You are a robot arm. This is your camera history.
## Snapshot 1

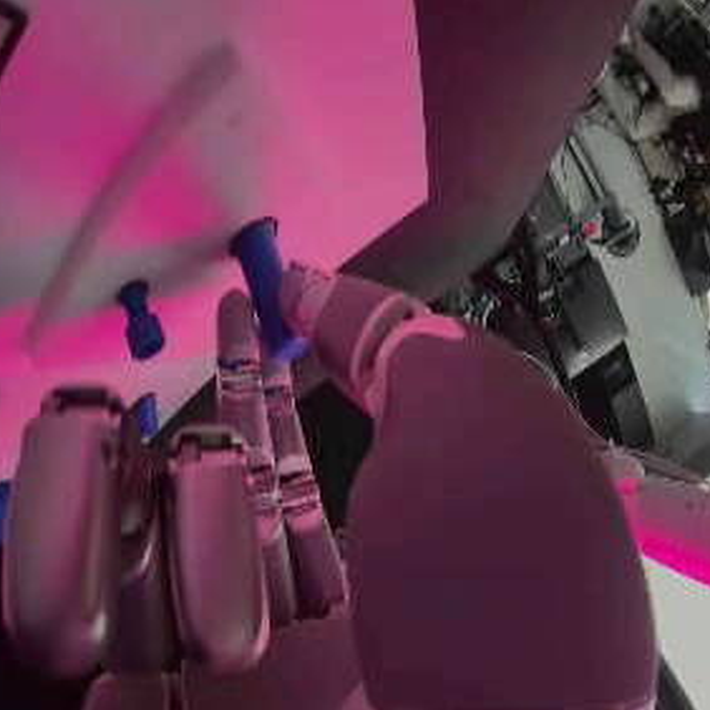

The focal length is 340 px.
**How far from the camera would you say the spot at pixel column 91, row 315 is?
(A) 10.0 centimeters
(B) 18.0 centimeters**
A

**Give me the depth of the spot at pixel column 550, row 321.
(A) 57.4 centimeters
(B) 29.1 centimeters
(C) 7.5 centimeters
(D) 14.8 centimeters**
A

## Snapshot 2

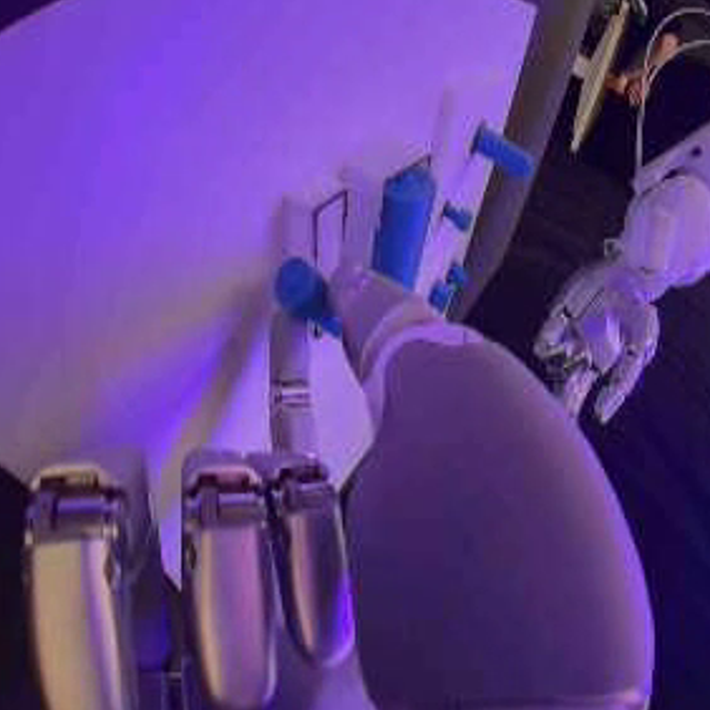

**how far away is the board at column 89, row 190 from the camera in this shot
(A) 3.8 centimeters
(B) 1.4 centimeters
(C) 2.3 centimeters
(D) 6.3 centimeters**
D

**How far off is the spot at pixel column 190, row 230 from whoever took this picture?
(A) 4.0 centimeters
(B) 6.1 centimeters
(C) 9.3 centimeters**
C

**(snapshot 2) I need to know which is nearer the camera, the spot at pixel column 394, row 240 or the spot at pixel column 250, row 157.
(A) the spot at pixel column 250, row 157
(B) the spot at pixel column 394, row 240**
A

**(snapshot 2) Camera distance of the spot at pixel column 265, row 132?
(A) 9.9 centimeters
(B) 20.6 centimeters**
A

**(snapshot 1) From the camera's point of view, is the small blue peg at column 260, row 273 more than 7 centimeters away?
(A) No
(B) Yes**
B

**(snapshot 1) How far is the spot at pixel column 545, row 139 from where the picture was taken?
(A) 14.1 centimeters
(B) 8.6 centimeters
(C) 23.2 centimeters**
C

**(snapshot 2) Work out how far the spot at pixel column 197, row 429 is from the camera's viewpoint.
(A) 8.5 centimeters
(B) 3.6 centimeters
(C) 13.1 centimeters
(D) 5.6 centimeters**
C

